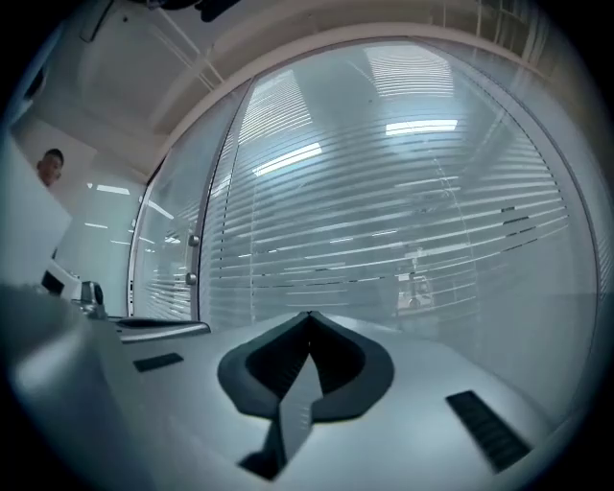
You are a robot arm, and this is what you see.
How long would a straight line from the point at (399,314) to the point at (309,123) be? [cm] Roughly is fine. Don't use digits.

Forty-five centimetres.

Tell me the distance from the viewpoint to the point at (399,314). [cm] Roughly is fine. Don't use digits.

Seventeen centimetres.

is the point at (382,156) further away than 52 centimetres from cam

No.

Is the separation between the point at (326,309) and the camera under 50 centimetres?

Yes.

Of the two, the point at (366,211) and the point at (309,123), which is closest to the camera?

The point at (366,211).

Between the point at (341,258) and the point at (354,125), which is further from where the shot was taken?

The point at (354,125).

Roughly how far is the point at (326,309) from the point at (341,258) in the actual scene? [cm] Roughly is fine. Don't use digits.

Eight centimetres.

